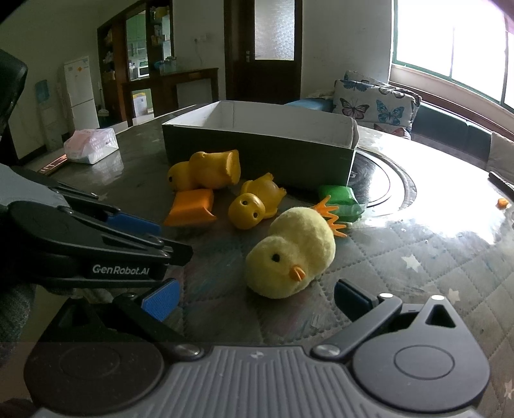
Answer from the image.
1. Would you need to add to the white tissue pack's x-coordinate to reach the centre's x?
yes
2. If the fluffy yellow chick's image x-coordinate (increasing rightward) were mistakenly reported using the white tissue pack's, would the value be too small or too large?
too small
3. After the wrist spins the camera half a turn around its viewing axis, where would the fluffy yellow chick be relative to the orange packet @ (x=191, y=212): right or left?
left
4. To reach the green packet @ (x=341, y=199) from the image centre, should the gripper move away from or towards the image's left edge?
away from
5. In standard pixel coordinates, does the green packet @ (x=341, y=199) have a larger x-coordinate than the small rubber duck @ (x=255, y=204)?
yes
